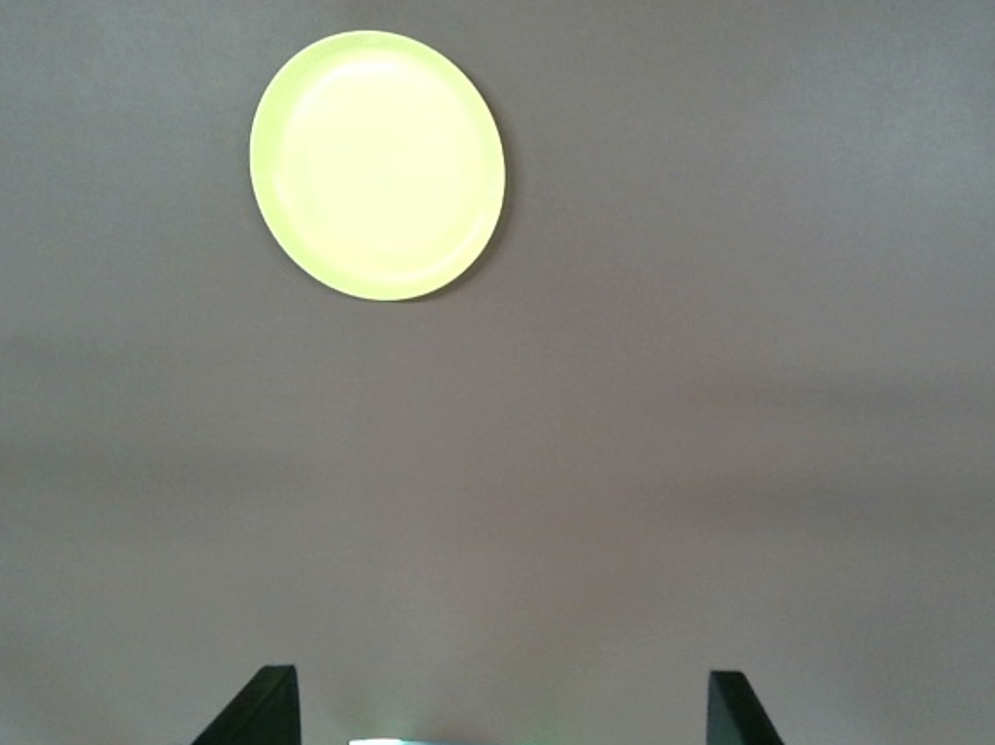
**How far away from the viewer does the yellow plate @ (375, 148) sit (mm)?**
The camera is 516 millimeters from the yellow plate @ (375, 148).

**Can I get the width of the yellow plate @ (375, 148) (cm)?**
That'd be about 18.8 centimeters.

